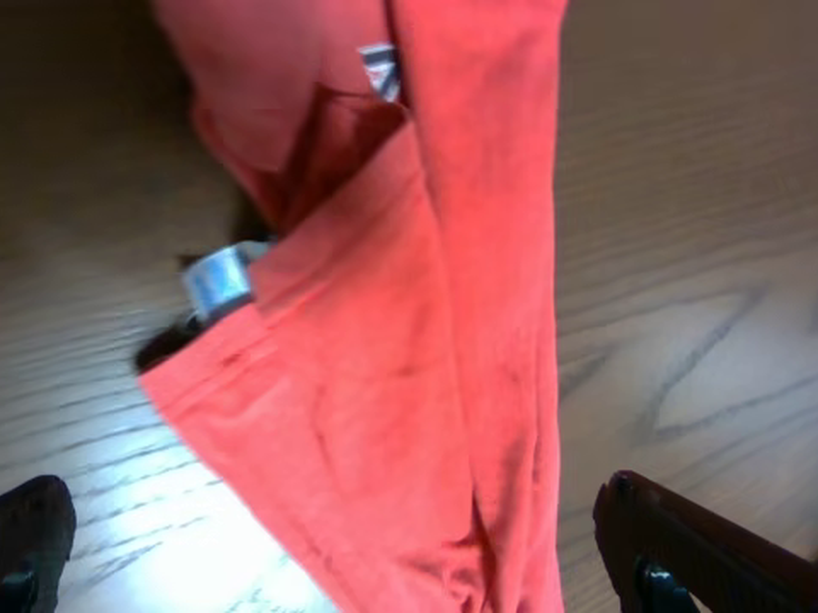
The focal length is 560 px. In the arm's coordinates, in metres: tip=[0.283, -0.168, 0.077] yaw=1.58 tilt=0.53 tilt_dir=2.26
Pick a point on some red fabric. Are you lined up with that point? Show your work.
Red fabric: pixel (360, 397)
Spot straight below the gripper: (223, 384)
Offset right in the picture: about 0.040 m
Offset up in the picture: about -0.005 m
Picture right, in the arm's axes = (cos(yaw), sin(yaw)) = (cos(1.58), sin(1.58)) = (-0.009, 1.000)
Picture up, in the arm's axes = (-sin(yaw), cos(yaw)) = (-1.000, -0.009)
Move = offset right * picture right + offset up * picture up = 0.040 * (-0.009, 1.000) + (-0.005) * (-1.000, -0.009) = (0.005, 0.040) m
New position = tip + move = (0.283, -0.168) + (0.005, 0.040) = (0.288, -0.128) m
Distance to move = sqrt(0.005^2 + 0.040^2) = 0.040 m
Lined up (within 0.02 m)? 0.040 >= 0.02, so no
